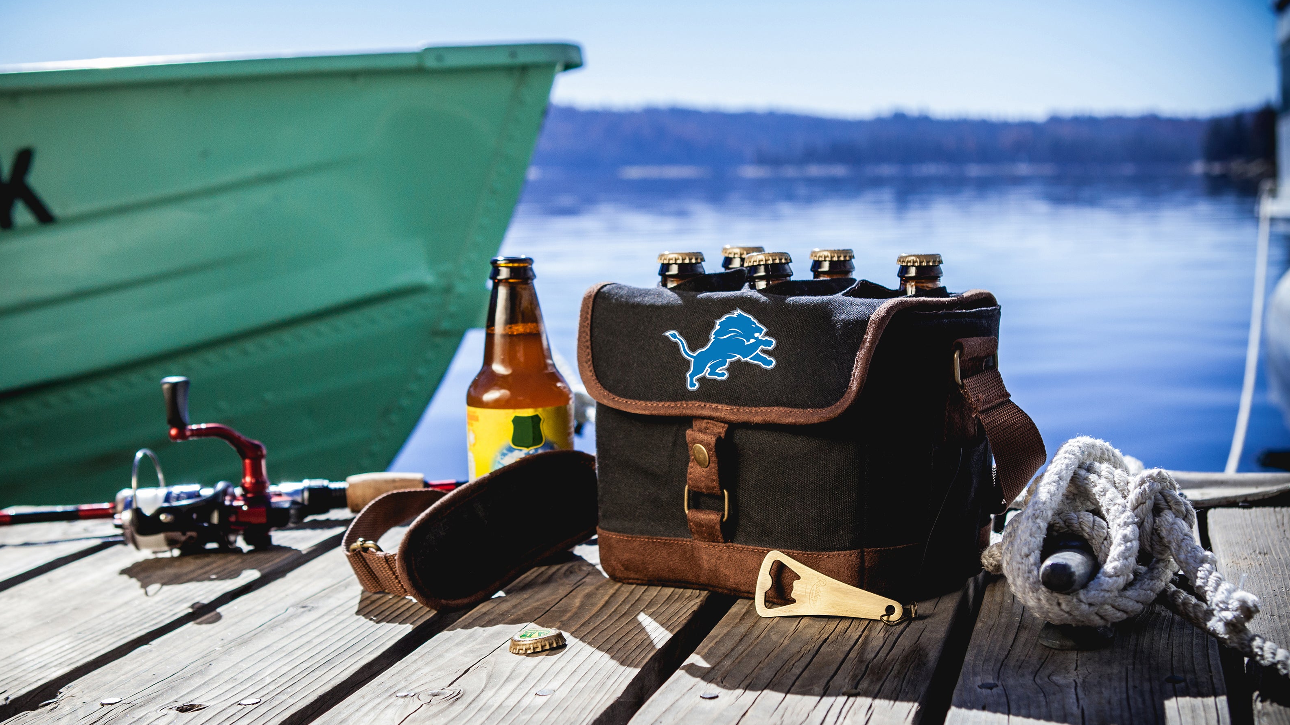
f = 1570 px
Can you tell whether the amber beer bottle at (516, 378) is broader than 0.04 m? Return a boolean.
True
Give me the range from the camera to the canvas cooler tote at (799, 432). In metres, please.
About 0.831 m.
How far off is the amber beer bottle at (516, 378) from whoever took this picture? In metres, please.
Its depth is about 0.973 m.
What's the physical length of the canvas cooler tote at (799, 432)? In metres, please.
Approximately 0.239 m.
